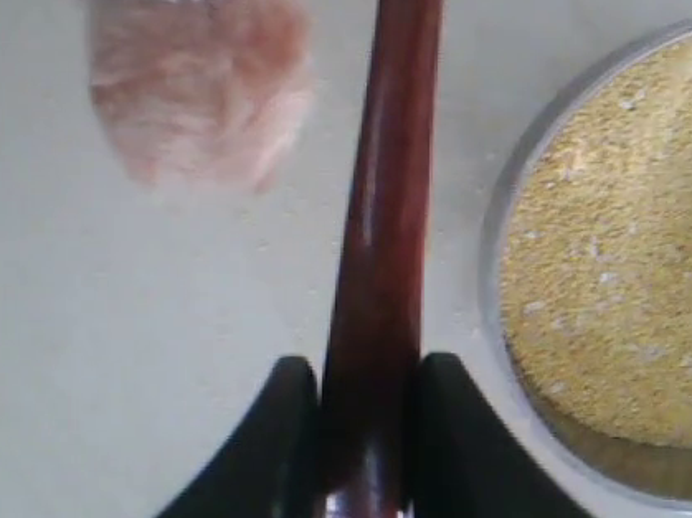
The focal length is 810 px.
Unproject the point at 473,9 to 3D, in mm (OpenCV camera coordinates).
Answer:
(40, -79, 252)

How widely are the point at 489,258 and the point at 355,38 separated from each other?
8.6 cm

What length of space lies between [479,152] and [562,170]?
5.0cm

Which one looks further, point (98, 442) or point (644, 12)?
point (98, 442)

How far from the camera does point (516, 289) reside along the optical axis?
228mm

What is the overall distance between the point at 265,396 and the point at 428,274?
0.177m

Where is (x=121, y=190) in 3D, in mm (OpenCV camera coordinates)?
(-72, -22, 263)

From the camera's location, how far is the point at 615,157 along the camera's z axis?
22.1cm

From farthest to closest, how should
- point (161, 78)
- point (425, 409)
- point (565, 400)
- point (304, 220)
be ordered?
point (304, 220), point (565, 400), point (161, 78), point (425, 409)

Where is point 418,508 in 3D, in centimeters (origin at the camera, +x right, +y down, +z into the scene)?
(0.9, 3.1, 10.3)

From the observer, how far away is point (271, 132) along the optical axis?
170mm

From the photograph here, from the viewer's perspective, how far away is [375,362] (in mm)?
113

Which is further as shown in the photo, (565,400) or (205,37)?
(565,400)

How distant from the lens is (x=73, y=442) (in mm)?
285

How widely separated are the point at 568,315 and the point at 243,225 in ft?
0.351

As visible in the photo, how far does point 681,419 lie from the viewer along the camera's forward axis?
24.9 centimetres

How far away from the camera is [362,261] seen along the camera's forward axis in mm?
114

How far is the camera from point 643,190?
0.758ft

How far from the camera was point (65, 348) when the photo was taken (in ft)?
0.905

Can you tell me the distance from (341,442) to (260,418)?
0.018 meters

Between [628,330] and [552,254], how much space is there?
0.118 ft

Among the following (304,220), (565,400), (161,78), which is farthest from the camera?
(304,220)
